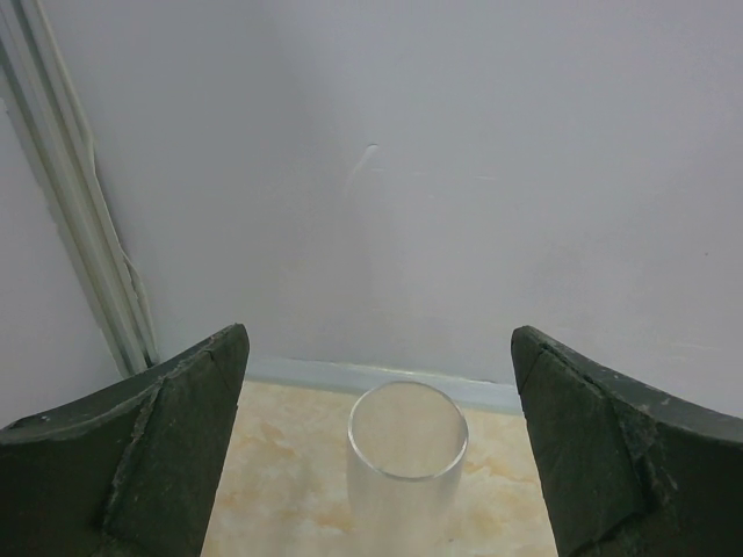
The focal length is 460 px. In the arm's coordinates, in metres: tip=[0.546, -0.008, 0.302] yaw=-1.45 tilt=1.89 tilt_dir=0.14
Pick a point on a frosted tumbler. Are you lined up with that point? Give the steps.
Frosted tumbler: at (409, 434)
Where the gripper would land if lowered vertically: (373, 475)
Offset right in the image ≈ 0.016 m
Offset up in the image ≈ 0.022 m
Image right, in the arm's axes = (cos(yaw), sin(yaw)) = (cos(-1.45), sin(-1.45)) = (0.121, -0.993)
Image up, in the arm's axes = (-sin(yaw), cos(yaw)) = (0.993, 0.121)
Move = offset right · image right + offset up · image up = 0.016 · (0.121, -0.993) + 0.022 · (0.993, 0.121) = (0.024, -0.013) m
Target = tip + move = (0.546, -0.008) + (0.024, -0.013) = (0.570, -0.021) m
Length of the move = √(0.024² + (-0.013)²) = 0.027 m
Lined up (within 0.02 m)? 0.027 ≥ 0.02, so no
